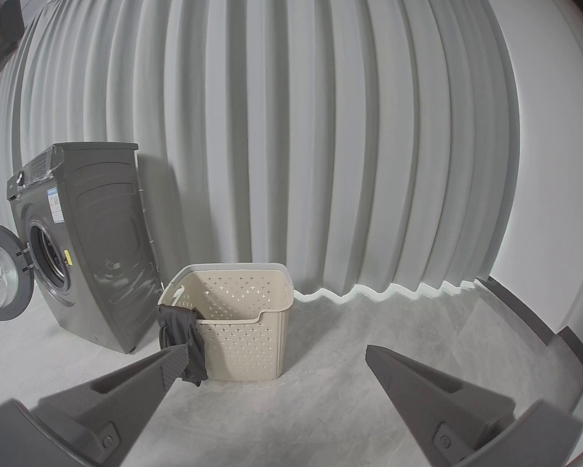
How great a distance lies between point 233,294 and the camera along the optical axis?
2.281 ft

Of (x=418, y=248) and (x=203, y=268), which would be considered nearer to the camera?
(x=203, y=268)

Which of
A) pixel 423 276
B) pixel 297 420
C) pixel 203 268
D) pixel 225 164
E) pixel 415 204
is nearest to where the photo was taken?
pixel 297 420

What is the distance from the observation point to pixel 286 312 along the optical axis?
464 millimetres

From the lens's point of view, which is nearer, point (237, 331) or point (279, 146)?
point (237, 331)

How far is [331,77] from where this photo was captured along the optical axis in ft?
2.42

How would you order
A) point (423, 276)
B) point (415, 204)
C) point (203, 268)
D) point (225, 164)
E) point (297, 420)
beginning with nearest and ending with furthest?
point (297, 420) → point (203, 268) → point (225, 164) → point (415, 204) → point (423, 276)

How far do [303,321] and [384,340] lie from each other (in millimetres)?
391

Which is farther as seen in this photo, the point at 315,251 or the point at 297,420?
the point at 315,251

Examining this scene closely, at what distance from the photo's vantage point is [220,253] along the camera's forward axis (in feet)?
3.29

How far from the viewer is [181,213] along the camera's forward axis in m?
0.85

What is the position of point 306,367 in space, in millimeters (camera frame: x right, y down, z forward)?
(66, 502, 629)

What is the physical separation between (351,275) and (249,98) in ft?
3.34

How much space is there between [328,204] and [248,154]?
17.56 inches

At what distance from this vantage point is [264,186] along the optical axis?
85.2 cm

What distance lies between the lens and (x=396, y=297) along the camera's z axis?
41.70 inches

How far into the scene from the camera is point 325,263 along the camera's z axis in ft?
3.43

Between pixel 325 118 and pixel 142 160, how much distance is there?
2.881ft

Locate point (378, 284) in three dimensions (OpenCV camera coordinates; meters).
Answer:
(0.511, 0.285, 1.049)

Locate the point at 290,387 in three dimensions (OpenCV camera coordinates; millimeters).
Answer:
(8, 529, 544)

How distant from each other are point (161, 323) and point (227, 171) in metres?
0.65

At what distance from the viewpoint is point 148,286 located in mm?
744

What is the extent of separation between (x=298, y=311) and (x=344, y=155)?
787mm
